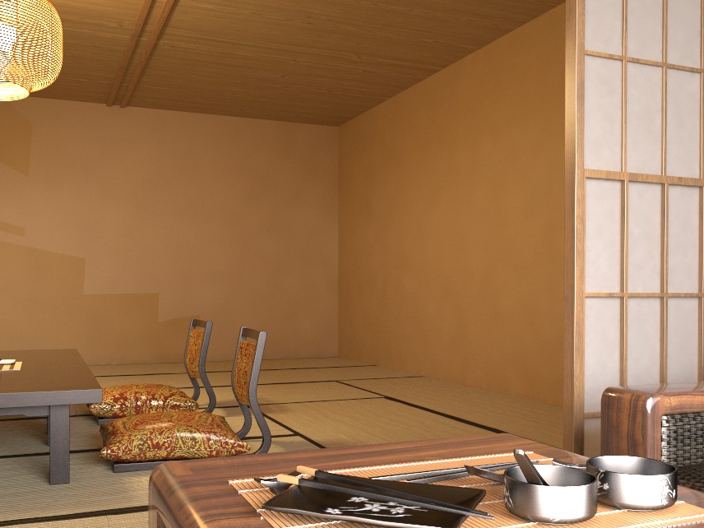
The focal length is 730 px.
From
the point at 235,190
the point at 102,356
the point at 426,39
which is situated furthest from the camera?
the point at 235,190

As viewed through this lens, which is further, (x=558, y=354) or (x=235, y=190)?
(x=235, y=190)

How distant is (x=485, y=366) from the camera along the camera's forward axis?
5.28 m

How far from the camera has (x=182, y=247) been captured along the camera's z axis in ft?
23.9

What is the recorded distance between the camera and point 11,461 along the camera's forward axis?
2970 mm

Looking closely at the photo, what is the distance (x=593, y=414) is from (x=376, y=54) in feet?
14.1

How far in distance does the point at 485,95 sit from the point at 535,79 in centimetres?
58

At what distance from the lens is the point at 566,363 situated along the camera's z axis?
5.82 ft

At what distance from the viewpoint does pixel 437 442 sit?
101 centimetres

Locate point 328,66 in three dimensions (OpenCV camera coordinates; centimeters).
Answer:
(-19, -157, 587)

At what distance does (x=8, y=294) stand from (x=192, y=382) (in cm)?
312

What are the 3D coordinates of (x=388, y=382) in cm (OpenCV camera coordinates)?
(29, 93, 566)

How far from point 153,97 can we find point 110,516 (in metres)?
5.22

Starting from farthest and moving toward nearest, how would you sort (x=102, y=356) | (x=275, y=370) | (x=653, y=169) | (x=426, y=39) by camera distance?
(x=102, y=356) > (x=275, y=370) > (x=426, y=39) > (x=653, y=169)

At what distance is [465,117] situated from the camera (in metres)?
5.62

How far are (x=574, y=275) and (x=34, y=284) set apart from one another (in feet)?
19.9

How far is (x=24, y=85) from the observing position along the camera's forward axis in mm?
3516

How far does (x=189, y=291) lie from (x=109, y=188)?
125cm

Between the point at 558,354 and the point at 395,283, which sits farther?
the point at 395,283

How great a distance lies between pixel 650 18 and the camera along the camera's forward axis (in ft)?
11.6

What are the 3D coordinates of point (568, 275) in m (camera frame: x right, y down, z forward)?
(0.53, 0.03, 1.78)

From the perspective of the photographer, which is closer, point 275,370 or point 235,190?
point 275,370

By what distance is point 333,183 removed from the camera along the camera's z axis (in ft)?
26.0
